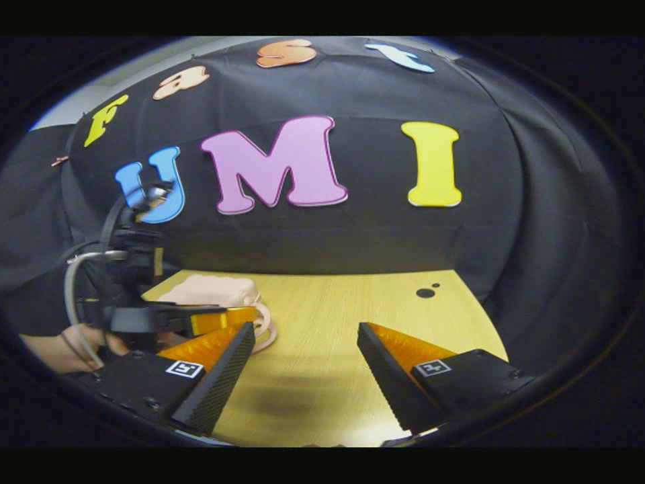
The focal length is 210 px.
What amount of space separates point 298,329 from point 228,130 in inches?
23.59

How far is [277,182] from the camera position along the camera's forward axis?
48.8cm

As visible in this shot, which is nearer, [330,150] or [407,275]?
[330,150]

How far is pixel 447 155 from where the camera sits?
40.3cm

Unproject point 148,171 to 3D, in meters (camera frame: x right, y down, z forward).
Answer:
(-0.577, -0.300, 0.441)

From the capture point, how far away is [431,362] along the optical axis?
0.221 ft

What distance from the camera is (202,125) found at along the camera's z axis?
38.4cm

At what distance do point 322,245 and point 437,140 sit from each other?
49.4 centimetres

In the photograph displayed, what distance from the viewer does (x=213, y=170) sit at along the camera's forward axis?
1.522ft

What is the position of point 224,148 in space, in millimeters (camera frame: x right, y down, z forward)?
(-245, -288, 428)

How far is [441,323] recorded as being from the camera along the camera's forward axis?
0.412 meters

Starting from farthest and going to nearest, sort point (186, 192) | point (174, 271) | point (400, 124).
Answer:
point (174, 271), point (186, 192), point (400, 124)

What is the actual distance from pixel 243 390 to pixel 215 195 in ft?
1.843

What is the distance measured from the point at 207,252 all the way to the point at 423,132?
2.660ft

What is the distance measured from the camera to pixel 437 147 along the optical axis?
1.301ft

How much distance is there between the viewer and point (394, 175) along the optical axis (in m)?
0.458

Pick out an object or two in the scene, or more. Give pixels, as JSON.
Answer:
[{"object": "suitcase", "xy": [211, 291]}, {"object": "cable", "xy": [70, 295]}]
